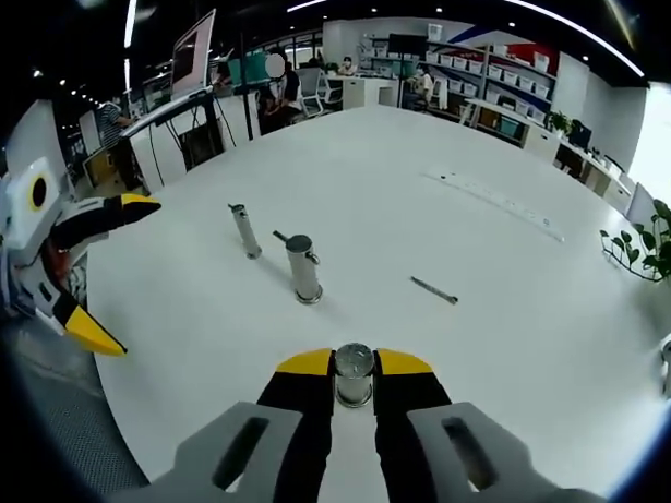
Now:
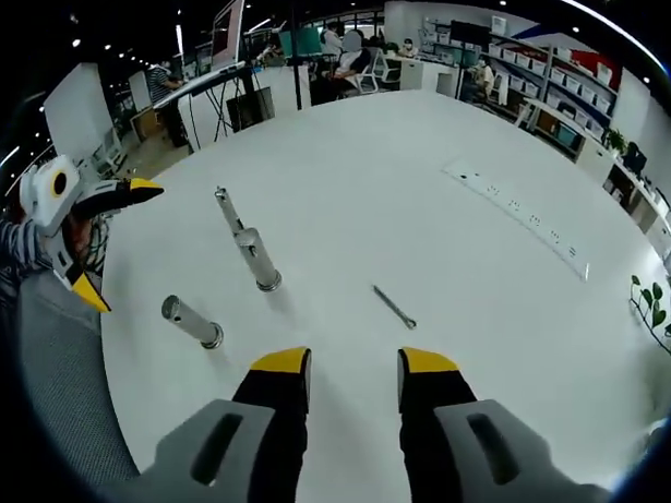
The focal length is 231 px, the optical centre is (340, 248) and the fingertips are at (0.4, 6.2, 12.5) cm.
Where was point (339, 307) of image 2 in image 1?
[387, 301]
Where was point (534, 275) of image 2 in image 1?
[525, 246]
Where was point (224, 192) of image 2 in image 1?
[242, 208]
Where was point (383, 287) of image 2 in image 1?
[419, 277]
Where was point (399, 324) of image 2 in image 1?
[442, 303]
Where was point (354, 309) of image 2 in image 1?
[400, 300]
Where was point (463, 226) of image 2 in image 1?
[458, 217]
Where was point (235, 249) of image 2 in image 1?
[253, 269]
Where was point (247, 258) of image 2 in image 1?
[283, 272]
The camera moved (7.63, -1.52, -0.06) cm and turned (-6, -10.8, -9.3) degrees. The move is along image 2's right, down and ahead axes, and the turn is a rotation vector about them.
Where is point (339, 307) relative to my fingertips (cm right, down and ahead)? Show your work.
Same point in image 1: (387, 301)
Lens distortion: small
Without the rotation = (387, 301) rotated by (6, 10.8, 9.3) degrees = (425, 289)
Shift in x = 425 - 339 = 86 px
Pixels from centre = 425 - 340 = 85 px
Depth = (focal length · move right - pixels from centre · move ahead) / shift = (231 · 7.63 - 85 · (-0.06)) / 86 = (1762.53 - (-5.1)) / 86 = 1767.63 / 86 = 20.6 cm
Right of the camera = (x - centre x) · depth / focal length = (339 - 340) · 20.6 / 231 = -0.1 cm
Down from the camera = (y - centre y) · depth / focal length = (307 - 248) · 20.6 / 231 = 5.3 cm
Offset = (right, down, depth) - fingertips = (-0.1, 5.3, 20.6) - (0.4, 6.2, 12.5) = (-0.5, -0.9, 8.1) cm
Is that point where the fingertips would close? no
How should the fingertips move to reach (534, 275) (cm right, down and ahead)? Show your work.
Same point in image 1: (525, 246)
Lens distortion: too large to triangulate
Depth by eye ≈ 20.8 cm
Right of the camera ≈ 23.6 cm
Down from the camera ≈ 3.3 cm
Offset = (right, down, depth) - fingertips = (23.6, 3.3, 20.8) - (0.4, 6.2, 12.5) = (23.2, -2.9, 8.3) cm
Is that point where the fingertips would close? no
